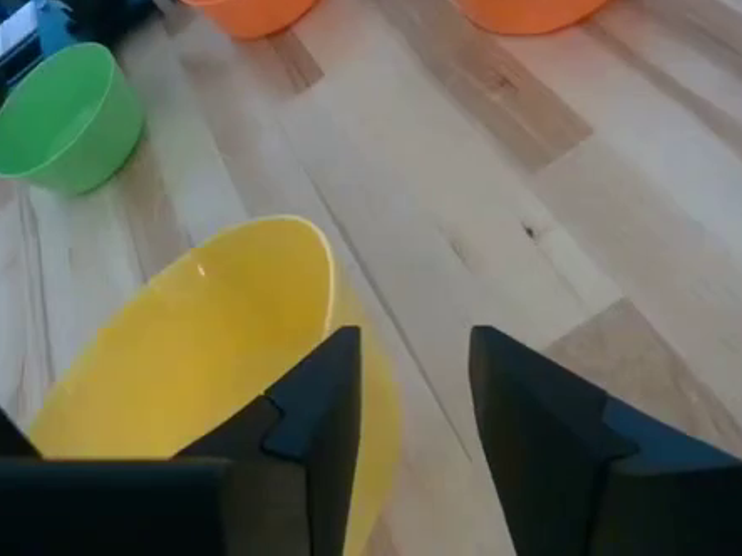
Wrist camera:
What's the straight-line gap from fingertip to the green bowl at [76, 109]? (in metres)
It measures 0.44 metres.

